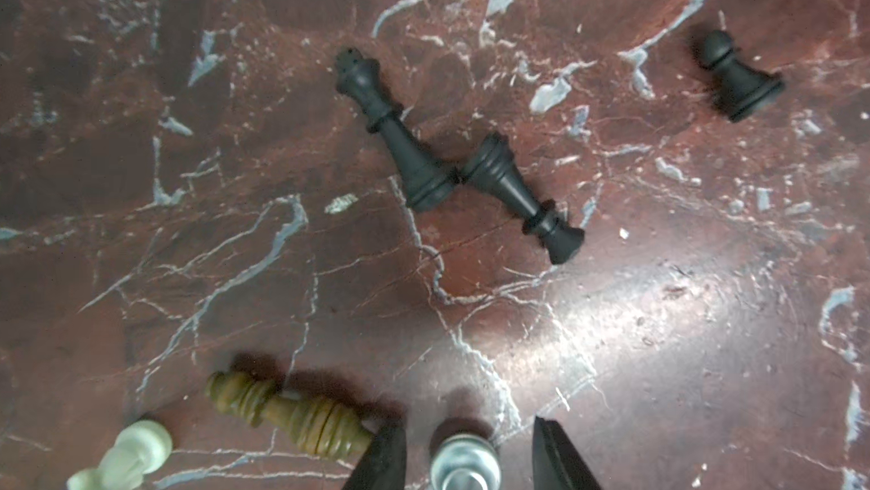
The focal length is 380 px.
You point straight at the white knight after moving 11.7 cm left and 3.8 cm down.
Centering the tool tip on the black pawn calls for a sideways translation of 7.5 cm right.
The black pawn lies ahead of the gripper tips, along the gripper axis, by 4.8 cm.
The axial distance from the jaws to the white knight is 1.5 cm.
